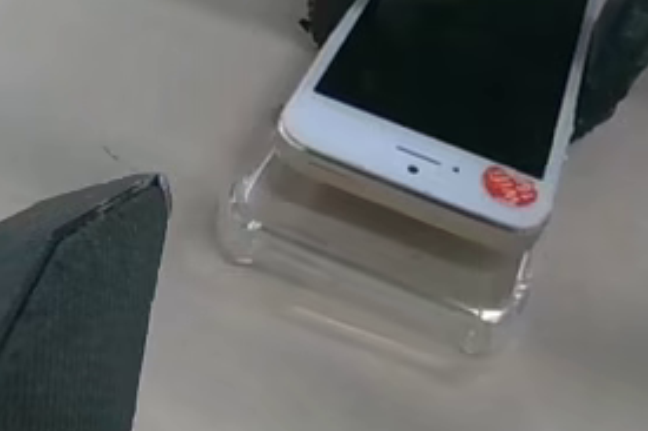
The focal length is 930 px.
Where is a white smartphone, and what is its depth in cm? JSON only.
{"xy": [432, 107], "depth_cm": 19.1}
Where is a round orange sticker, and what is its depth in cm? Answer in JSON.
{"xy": [510, 189], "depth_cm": 17.6}
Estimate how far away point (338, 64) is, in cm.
19.5
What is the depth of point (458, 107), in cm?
19.3
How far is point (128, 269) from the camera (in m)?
0.088
